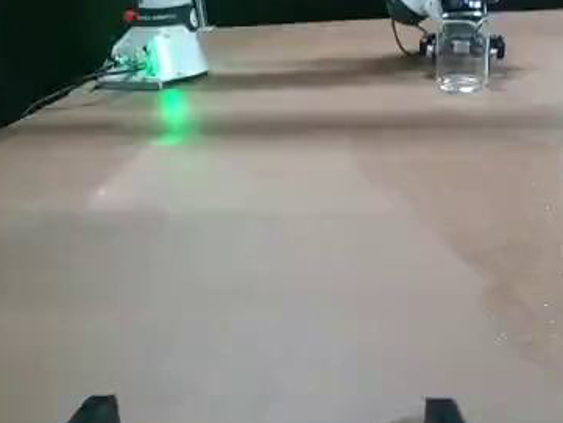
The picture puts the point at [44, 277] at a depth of 578 mm.
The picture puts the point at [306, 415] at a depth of 383 mm.
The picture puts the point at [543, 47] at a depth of 1255 mm.
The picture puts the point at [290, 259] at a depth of 561 mm.
